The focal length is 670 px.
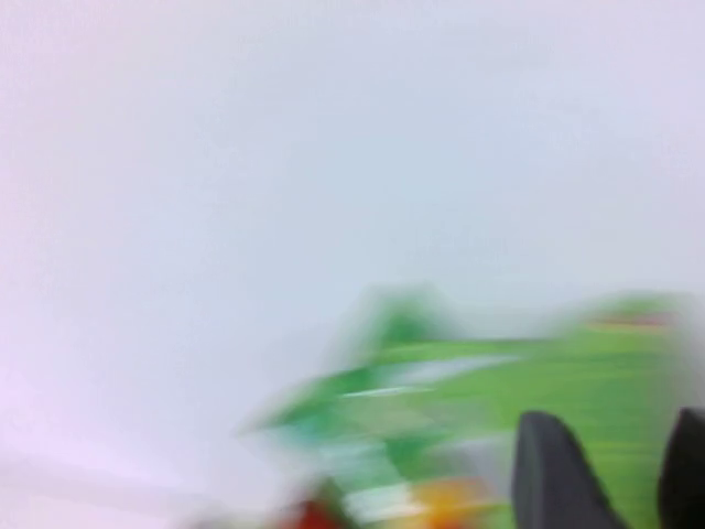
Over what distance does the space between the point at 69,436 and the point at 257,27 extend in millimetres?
416

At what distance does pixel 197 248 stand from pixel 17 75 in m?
0.148

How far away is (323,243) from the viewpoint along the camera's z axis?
37.7 cm

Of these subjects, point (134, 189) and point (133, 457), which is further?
point (133, 457)

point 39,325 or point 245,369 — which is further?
point 39,325

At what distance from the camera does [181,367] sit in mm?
479

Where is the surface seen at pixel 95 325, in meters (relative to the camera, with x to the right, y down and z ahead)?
(-0.182, 0.033, 0.481)

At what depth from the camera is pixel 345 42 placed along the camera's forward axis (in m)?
0.311

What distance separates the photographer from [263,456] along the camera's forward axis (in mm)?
498

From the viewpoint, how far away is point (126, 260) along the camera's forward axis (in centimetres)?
44.2

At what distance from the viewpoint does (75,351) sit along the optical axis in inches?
20.23

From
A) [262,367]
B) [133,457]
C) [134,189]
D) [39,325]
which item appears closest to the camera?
[134,189]

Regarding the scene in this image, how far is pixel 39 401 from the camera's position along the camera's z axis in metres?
0.572

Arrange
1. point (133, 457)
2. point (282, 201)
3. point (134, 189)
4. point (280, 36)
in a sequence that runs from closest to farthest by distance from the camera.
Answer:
point (280, 36)
point (282, 201)
point (134, 189)
point (133, 457)

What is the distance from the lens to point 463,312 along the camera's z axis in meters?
0.366

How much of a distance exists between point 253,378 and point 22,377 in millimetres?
232

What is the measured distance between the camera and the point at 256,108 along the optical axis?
0.348 meters

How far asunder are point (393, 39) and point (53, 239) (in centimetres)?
28.3

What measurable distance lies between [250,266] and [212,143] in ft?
0.253

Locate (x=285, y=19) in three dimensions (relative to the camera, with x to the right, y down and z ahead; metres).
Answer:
(-0.030, -0.122, 0.317)

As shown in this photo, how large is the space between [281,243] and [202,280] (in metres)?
0.064

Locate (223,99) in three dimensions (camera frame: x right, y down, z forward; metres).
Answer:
(-0.067, -0.094, 0.353)

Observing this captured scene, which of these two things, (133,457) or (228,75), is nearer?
(228,75)
